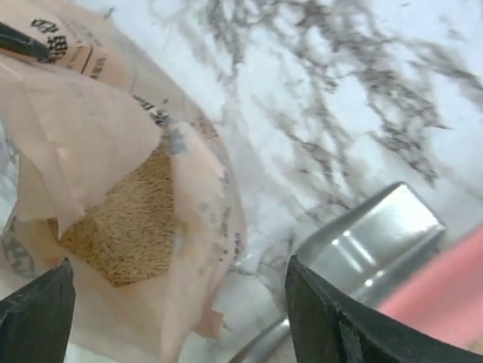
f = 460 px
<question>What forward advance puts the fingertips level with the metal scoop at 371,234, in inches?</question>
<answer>6.2 in.</answer>
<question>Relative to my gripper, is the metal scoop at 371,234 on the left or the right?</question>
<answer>Right.</answer>
